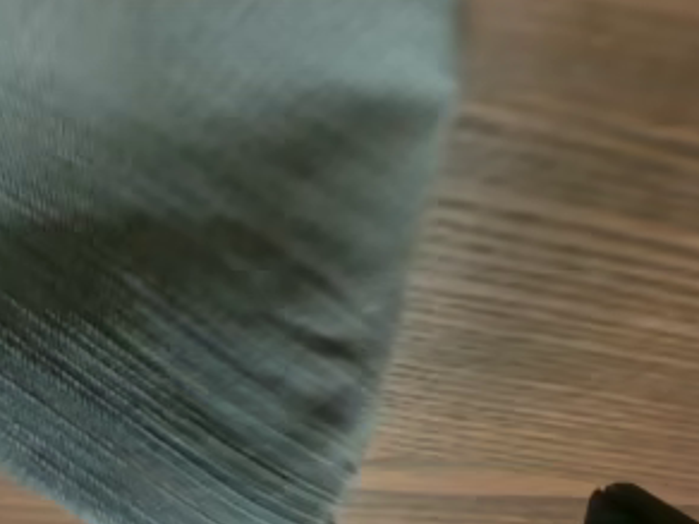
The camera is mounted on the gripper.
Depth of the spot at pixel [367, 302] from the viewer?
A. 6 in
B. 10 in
A.
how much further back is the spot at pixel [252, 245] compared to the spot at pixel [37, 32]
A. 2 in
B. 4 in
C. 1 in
C.
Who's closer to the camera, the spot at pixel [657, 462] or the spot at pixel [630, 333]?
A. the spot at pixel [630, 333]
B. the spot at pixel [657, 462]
A.
